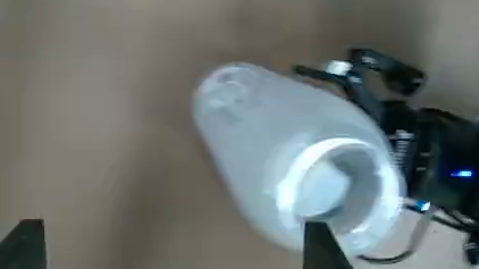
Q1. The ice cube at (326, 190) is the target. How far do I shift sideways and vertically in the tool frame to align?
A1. Right: 88mm, down: 34mm

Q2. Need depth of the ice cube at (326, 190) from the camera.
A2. Approx. 286mm

